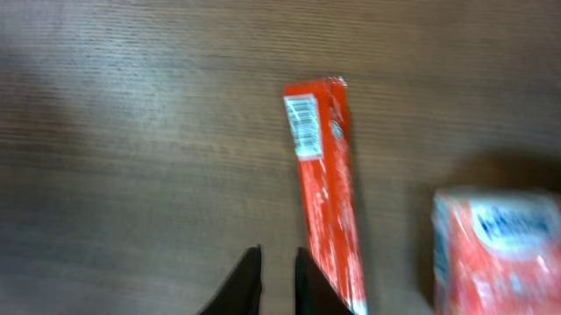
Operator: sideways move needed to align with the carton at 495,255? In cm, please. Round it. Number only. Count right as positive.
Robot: +10
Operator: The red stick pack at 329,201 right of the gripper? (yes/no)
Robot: Yes
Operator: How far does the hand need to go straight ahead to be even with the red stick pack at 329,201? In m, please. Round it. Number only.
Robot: 0.05
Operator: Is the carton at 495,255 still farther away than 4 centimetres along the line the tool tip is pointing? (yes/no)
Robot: No
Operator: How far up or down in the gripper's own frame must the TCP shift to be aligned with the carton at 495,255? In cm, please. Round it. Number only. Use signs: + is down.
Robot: +2
